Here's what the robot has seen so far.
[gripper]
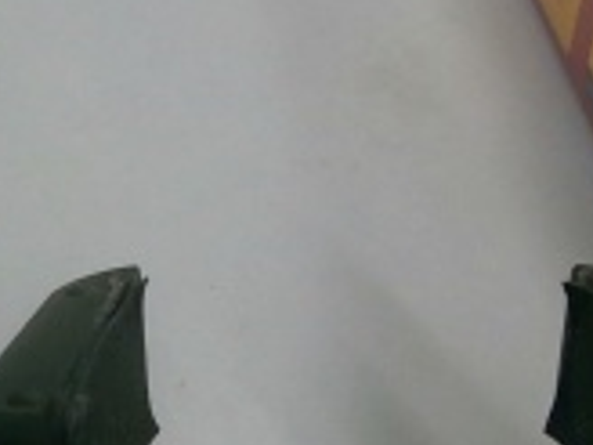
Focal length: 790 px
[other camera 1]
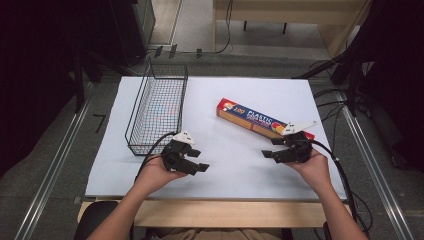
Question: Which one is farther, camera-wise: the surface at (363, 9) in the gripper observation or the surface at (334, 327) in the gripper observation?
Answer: the surface at (363, 9) in the gripper observation

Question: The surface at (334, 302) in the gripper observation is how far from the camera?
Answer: 16.8 cm

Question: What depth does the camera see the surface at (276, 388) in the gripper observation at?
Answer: 15.9 cm

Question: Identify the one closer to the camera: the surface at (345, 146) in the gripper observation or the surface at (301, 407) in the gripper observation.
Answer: the surface at (301, 407) in the gripper observation

